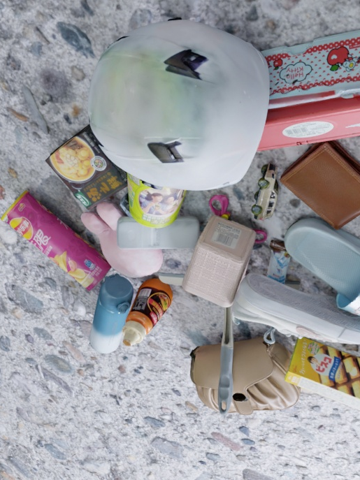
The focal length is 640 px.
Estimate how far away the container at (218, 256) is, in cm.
102.7
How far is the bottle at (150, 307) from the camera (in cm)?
114.4
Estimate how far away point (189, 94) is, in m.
0.75
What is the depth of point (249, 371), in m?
1.13
